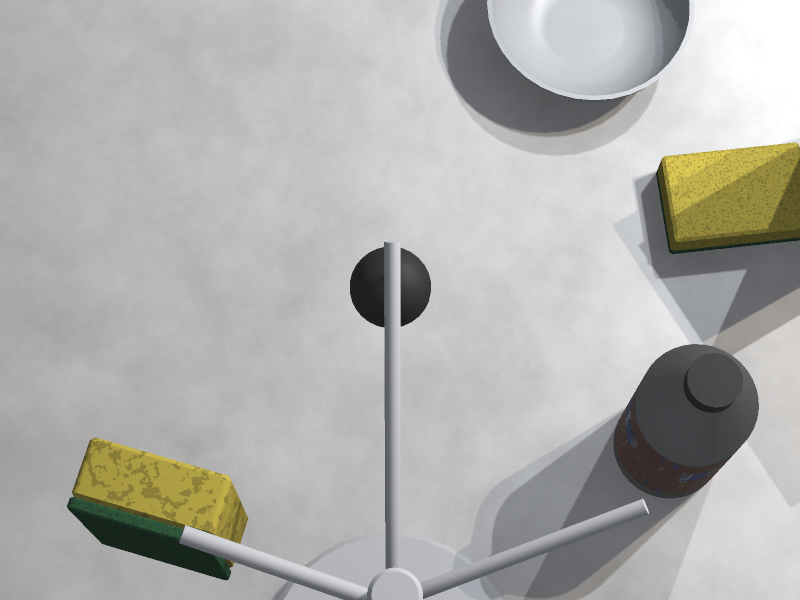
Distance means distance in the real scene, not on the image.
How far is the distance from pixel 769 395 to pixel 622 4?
280 millimetres

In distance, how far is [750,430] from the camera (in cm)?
101.6

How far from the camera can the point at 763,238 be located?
3.802 ft

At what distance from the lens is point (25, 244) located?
45.93 inches

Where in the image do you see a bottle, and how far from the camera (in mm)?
(685, 420), 996 mm

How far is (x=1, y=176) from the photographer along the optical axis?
118.0 centimetres

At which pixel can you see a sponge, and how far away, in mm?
(730, 197), 1152 mm

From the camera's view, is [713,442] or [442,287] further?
[442,287]

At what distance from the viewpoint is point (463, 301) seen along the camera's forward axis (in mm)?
1159

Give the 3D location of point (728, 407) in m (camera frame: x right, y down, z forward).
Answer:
(0.179, 0.059, 0.990)

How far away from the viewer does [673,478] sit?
1.066m

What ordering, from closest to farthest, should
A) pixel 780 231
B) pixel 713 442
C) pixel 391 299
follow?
pixel 391 299 < pixel 713 442 < pixel 780 231

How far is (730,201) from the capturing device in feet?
3.776

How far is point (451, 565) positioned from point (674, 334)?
8.16 inches

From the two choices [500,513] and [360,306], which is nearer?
[360,306]

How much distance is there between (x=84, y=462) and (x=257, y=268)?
327 millimetres

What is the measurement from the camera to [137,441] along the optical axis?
113.1 cm

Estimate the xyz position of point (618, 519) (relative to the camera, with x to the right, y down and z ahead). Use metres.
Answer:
(0.095, 0.096, 0.794)

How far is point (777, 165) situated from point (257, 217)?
334 millimetres
